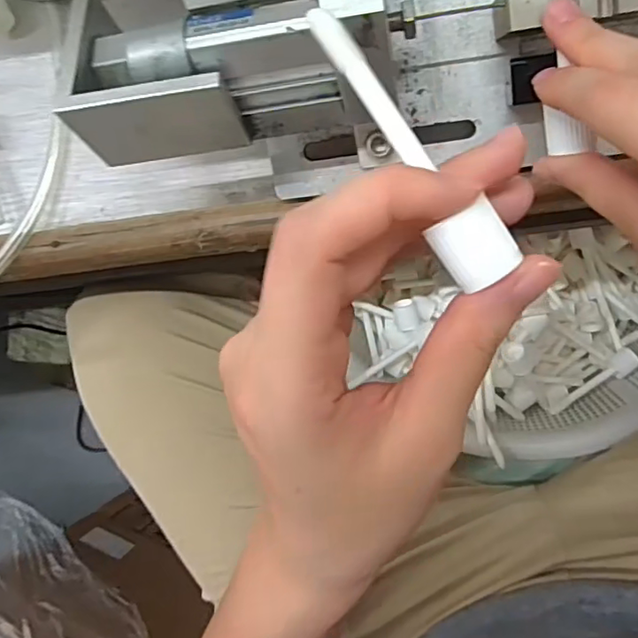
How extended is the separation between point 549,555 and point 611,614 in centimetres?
4.6

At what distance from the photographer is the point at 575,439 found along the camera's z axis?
41.7 cm

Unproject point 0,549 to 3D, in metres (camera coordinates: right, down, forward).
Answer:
(-0.346, 0.244, 0.684)

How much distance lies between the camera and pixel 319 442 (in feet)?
0.451

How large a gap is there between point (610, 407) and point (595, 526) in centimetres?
10.6

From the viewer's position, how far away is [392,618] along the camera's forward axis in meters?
0.368

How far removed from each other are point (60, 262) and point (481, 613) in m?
0.307

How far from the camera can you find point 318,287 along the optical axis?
127mm

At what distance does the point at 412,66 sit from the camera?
0.229 metres

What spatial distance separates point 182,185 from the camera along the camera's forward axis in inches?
11.28

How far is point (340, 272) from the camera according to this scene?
0.131 meters

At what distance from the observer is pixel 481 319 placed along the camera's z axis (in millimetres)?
139

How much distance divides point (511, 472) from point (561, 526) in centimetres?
11.6

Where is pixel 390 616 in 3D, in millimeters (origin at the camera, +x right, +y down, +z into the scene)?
(46, 176, 368)

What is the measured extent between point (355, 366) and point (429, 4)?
11.42 inches

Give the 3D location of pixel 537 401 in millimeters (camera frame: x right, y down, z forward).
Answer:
(183, 64, 467)

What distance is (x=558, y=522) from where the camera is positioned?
1.214 feet
